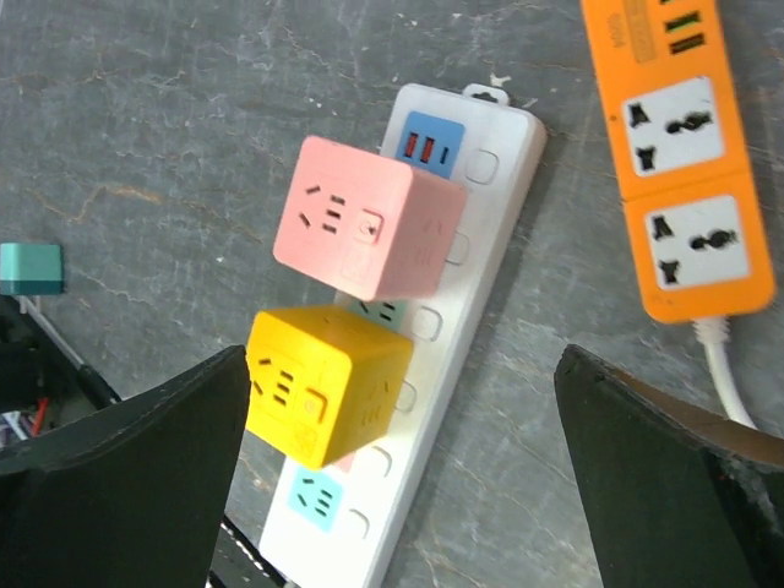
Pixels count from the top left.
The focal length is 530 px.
the pink cube at (x=373, y=211) side-to-side offset from the fingertips: left 13 millimetres
forward gripper travel left to the pink cube at (x=373, y=211): 84 millimetres
the orange socket strip at (x=657, y=37) offset from gripper (L/R): right 106 millimetres
the long white power strip at (x=332, y=554) left/right of gripper: left
the long white power strip at (x=332, y=554) camera range: 310 millimetres
the orange socket strip at (x=657, y=37) camera depth: 220 millimetres
